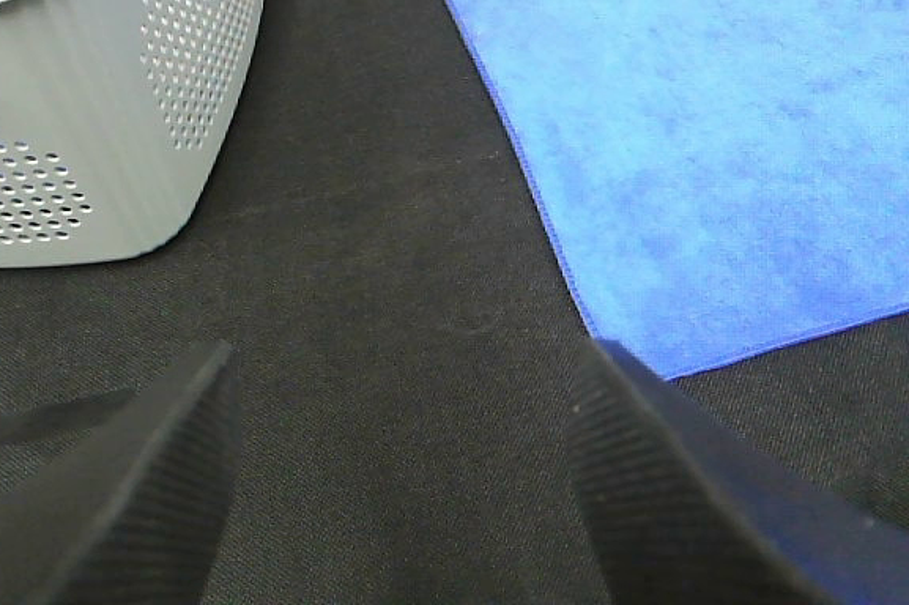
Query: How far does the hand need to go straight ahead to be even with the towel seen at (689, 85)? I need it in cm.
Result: about 39.3 cm
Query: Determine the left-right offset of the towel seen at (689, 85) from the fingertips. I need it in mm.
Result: right: 191 mm
